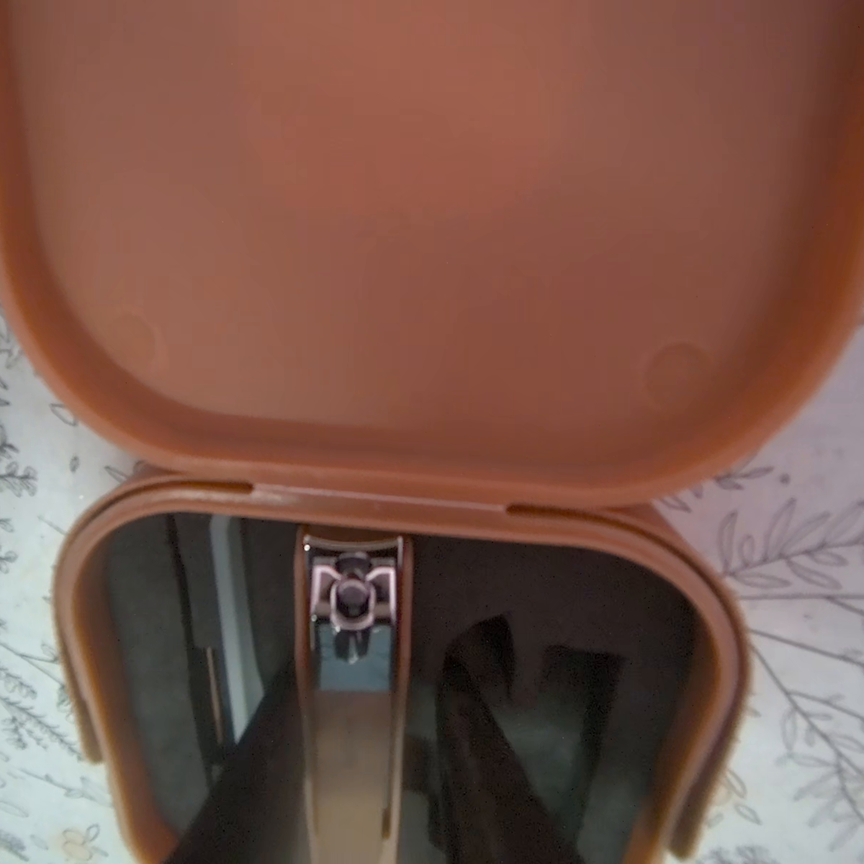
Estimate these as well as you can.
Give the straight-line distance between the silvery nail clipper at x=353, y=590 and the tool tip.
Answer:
The separation between the fingertips and the silvery nail clipper at x=353, y=590 measures 31 mm.
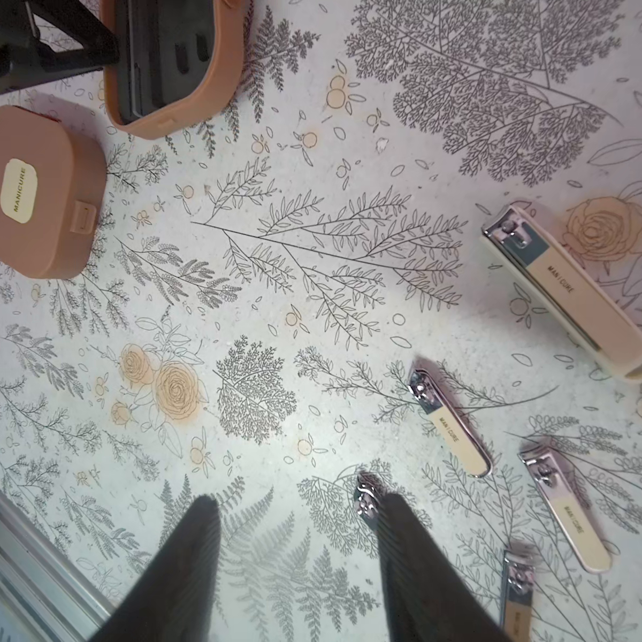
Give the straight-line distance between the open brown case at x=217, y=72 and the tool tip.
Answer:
The separation between the fingertips and the open brown case at x=217, y=72 measures 207 mm.
